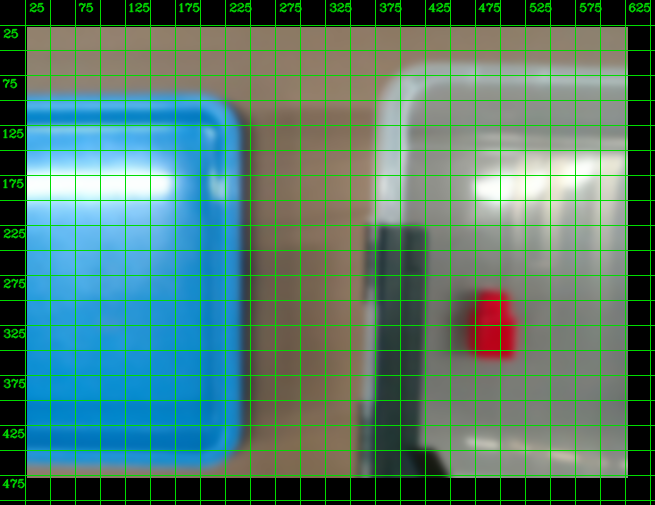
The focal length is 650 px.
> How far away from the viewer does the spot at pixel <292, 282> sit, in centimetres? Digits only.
59.5
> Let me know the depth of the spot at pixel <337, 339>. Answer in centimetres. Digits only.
60.3
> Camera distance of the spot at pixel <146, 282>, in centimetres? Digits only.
58.3
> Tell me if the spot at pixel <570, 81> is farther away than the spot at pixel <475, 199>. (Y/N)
N.
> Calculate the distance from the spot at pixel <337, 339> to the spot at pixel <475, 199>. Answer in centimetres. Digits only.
17.8
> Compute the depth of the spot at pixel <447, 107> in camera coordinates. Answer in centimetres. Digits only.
49.4
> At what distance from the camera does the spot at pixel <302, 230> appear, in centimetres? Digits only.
59.2
